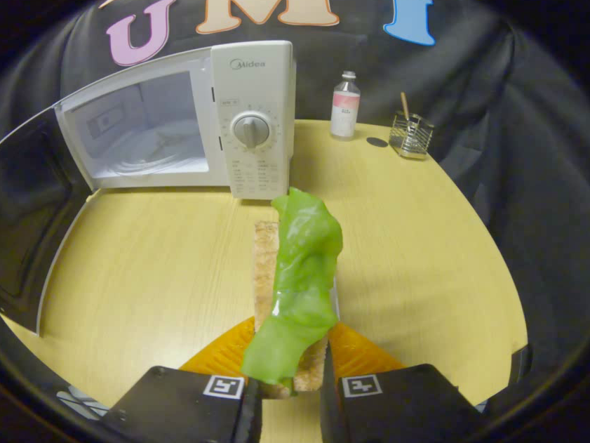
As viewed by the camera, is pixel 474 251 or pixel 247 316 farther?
pixel 474 251

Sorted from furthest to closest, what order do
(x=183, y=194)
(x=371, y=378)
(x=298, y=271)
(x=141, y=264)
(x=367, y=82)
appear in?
(x=367, y=82)
(x=183, y=194)
(x=141, y=264)
(x=298, y=271)
(x=371, y=378)

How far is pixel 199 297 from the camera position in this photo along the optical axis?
0.718ft

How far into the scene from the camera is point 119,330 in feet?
0.564

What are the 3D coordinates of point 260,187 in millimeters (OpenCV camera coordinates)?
(-45, -51, 285)

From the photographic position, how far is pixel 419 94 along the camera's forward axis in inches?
17.80

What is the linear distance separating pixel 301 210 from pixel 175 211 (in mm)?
276

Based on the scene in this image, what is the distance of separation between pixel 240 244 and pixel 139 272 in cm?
14.5

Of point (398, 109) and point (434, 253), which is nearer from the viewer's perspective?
point (434, 253)

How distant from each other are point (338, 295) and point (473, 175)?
2.346 ft

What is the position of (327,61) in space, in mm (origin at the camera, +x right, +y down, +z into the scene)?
(81, -438, 404)

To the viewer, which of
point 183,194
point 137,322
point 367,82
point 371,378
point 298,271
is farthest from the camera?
point 367,82

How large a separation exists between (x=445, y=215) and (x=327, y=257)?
33.8 cm

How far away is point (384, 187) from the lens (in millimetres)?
369

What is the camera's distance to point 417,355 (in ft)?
0.575

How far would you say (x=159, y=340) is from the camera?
0.176 metres

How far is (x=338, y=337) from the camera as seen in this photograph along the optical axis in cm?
10.7

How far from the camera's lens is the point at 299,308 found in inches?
3.49

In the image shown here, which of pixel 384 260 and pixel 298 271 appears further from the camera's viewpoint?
pixel 384 260

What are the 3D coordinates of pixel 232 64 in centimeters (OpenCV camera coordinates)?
(-5.9, -17.3, 16.0)

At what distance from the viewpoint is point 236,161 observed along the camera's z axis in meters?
0.253

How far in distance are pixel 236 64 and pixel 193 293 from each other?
10.93 inches

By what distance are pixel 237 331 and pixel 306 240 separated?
2.89 inches
